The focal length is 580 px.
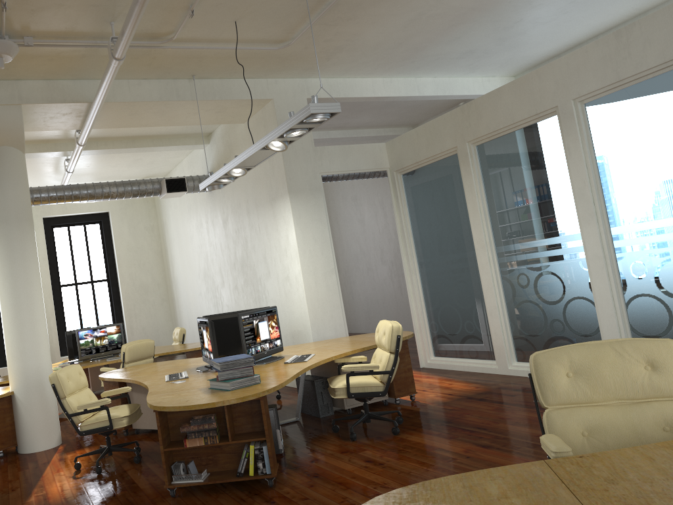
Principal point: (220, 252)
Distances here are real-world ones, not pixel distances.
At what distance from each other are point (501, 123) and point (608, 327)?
2545 millimetres

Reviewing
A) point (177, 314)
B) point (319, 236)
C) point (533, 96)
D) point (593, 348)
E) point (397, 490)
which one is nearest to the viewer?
point (397, 490)

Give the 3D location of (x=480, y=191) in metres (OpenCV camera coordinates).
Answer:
(3.26, -0.77, 7.31)

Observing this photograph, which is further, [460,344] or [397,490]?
[460,344]

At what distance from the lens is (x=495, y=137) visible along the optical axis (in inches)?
277

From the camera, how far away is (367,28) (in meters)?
7.11

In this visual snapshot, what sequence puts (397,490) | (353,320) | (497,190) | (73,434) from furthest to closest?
(353,320)
(73,434)
(497,190)
(397,490)

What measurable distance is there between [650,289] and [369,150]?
4129 millimetres

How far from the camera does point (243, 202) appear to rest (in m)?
9.64

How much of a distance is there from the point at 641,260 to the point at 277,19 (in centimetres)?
443

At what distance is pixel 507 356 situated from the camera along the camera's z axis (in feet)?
23.6

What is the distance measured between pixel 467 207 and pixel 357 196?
7.11 metres

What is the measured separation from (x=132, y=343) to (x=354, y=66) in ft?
16.9

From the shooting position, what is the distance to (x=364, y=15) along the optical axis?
22.1 feet

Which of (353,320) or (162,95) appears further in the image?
(353,320)

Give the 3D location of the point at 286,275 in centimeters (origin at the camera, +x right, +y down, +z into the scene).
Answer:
(97, 33, 852)

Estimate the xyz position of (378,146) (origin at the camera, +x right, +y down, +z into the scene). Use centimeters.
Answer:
(239, -159, 880)

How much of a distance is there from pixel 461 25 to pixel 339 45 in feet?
5.12

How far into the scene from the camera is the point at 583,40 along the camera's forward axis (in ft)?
28.5

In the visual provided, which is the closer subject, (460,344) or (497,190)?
(497,190)

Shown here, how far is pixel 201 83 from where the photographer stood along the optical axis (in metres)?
7.90

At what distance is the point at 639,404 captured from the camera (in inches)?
102

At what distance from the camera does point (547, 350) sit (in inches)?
110
